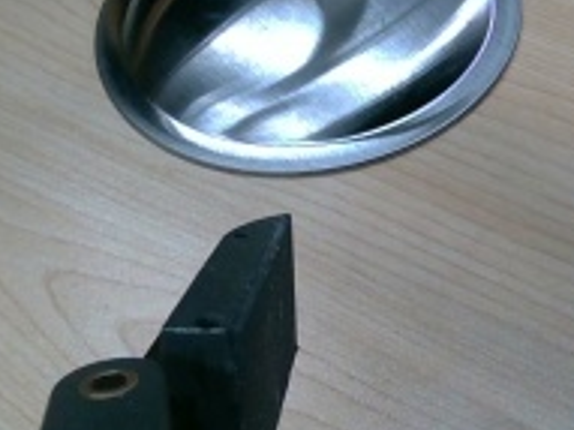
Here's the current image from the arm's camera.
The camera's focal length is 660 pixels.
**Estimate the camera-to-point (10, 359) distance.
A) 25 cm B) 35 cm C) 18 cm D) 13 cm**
C

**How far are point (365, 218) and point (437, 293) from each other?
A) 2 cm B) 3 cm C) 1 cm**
B

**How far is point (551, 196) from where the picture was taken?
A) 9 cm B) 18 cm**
B

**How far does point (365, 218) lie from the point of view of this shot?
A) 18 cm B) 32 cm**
A

